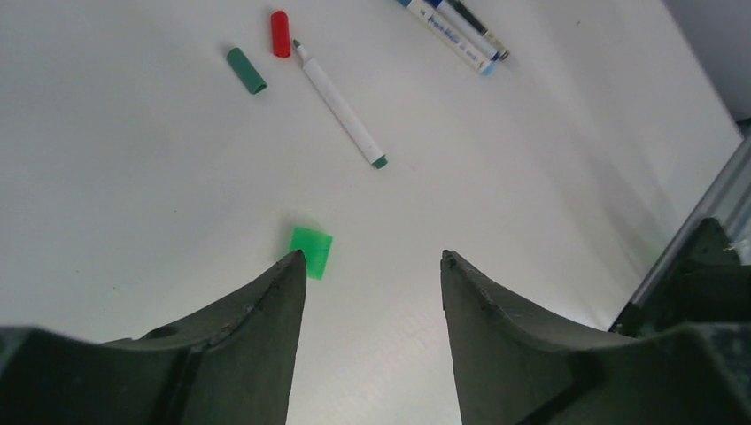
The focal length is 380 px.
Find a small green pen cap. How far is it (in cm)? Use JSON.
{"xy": [249, 75], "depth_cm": 25.7}
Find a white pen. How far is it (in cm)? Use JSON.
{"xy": [329, 93], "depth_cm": 27.7}
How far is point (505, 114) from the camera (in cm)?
34.5
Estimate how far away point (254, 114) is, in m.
0.261
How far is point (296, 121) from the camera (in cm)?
27.1
